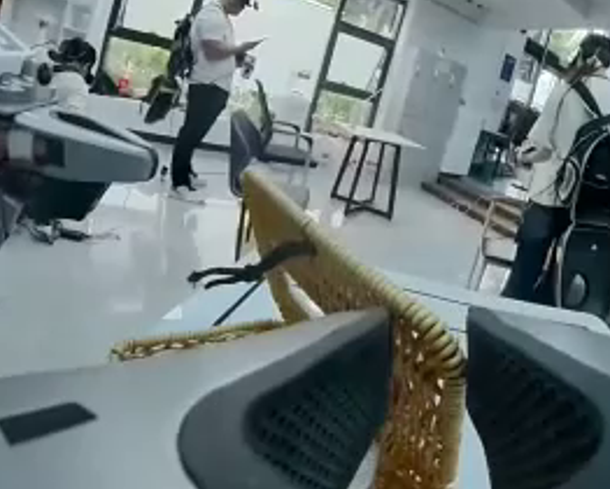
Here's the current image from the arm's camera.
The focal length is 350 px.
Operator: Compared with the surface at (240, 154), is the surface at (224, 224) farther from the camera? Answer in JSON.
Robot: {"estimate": true}
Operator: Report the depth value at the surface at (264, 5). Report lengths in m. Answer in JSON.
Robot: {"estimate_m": 3.80}
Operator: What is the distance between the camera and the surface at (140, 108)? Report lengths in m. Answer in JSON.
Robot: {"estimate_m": 3.88}
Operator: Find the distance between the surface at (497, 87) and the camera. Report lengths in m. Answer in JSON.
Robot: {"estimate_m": 4.66}
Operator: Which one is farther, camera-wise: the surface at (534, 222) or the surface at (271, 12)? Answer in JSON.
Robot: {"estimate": "surface at (271, 12)"}
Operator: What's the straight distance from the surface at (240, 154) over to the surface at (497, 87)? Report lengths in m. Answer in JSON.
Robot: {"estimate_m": 4.84}
